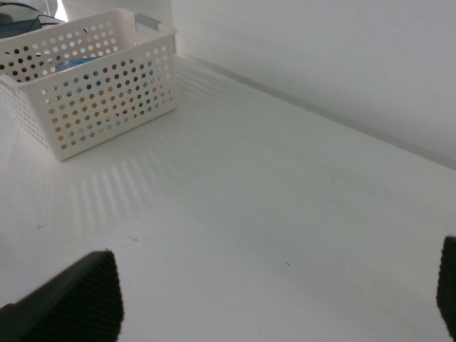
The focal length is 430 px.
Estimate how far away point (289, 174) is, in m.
0.633
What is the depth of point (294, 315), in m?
0.447
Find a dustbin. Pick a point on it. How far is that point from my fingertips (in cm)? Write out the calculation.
Where the fingertips would meet: at (284, 289), depth ≈ 11.9 cm
Dustbin: at (93, 90), depth ≈ 63.7 cm
Ahead = object depth - fingertip depth = 63.7 - 11.9 = 51.8 cm
Right of the fingertips ≈ -25.0 cm
Down from the fingertips ≈ -15.4 cm
Distance = √(ahead² + right² + down²) = √(51.8² + (-25.0)² + (-15.4)²) = 59.5 cm
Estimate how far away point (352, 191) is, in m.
0.599
